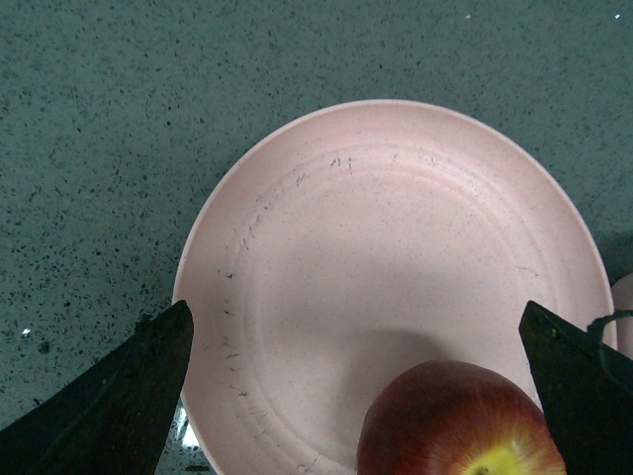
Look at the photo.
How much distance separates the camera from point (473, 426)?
136 mm.
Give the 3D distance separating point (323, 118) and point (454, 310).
126 mm.
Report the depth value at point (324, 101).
238 mm.
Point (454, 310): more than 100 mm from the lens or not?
Yes.
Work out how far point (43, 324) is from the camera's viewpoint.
186 mm.
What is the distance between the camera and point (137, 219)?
205 mm.
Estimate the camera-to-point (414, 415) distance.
143 mm.
